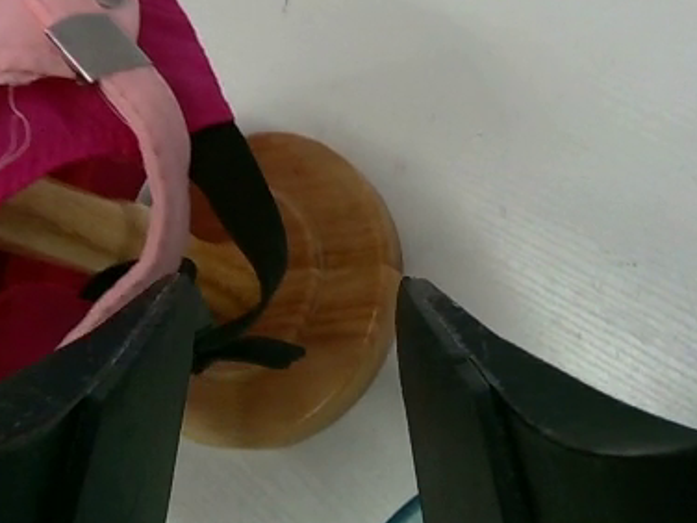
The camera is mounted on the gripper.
Input: I'd like the distance from the camera to the black strap located at [245, 193]. No need to be exact.
Output: About 198 millimeters.
Input: I'd like the distance from the camera to the spot at pixel [443, 60]. No need to be exact.
Output: About 354 millimeters.
Input: I'd like the distance from the camera to the spot at pixel [692, 110]. No need to be exact.
Output: About 300 millimeters.
Input: I'd like the distance from the camera to the spot at pixel [119, 327]. No need to be exact.
Output: About 110 millimeters.
Input: I'd like the distance from the camera to the spot at pixel [445, 379]. No need to be exact.
Output: About 101 millimeters.
Input: I'd like the distance from the camera to the spot at pixel [251, 221]. No need to be exact.
Output: About 202 millimeters.
Input: Say the depth of the spot at pixel [366, 418]. No need to be exact.
Output: About 331 millimeters.
Input: I want to know how far the spot at pixel [317, 371] is from the camera. No need to be exact.
Output: About 324 millimeters.
